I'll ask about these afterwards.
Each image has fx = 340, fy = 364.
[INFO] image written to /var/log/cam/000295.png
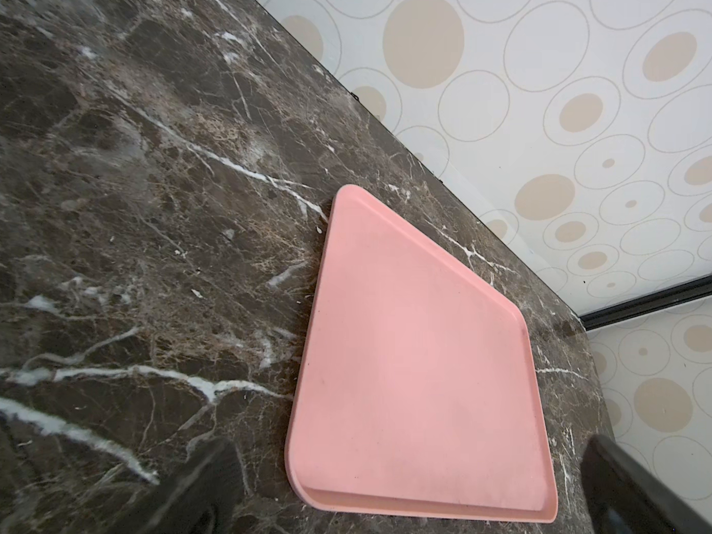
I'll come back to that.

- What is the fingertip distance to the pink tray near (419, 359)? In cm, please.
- 26.0 centimetres
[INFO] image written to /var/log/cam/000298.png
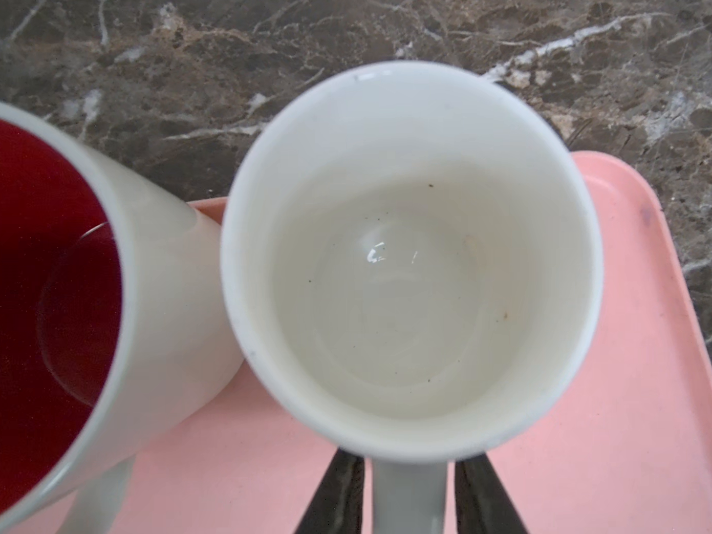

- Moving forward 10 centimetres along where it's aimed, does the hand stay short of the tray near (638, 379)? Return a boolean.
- false
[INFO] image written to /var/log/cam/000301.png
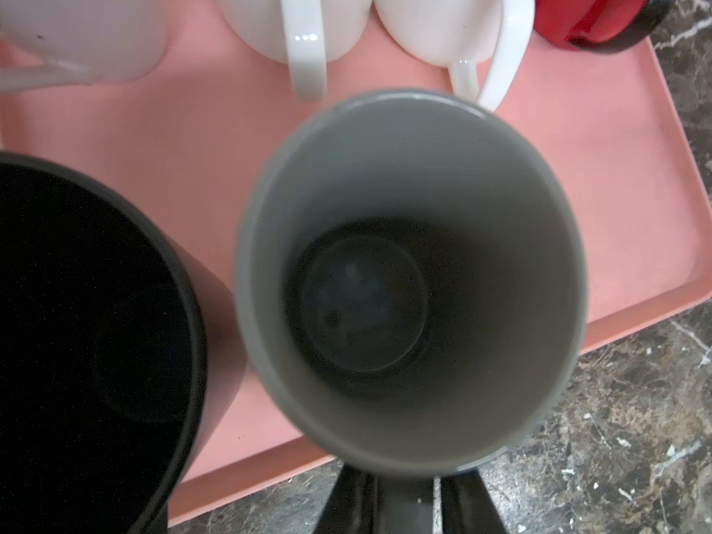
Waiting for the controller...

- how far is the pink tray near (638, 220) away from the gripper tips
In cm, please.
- 22.3 centimetres
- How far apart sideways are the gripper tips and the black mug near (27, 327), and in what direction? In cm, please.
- 13.1 centimetres left
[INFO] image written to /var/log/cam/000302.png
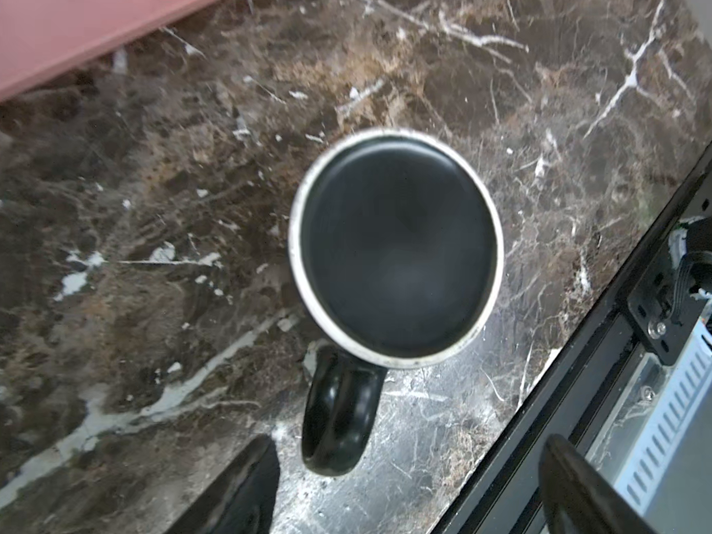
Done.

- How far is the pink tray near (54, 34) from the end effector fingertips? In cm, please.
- 24.3 centimetres
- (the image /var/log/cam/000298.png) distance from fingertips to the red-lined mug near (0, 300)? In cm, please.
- 15.2 centimetres
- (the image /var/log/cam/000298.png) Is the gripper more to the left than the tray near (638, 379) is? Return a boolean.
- true
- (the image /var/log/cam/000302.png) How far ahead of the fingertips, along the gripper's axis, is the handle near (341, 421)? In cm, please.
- 2.2 centimetres
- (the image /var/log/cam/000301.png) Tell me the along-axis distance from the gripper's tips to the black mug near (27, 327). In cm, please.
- 3.7 centimetres
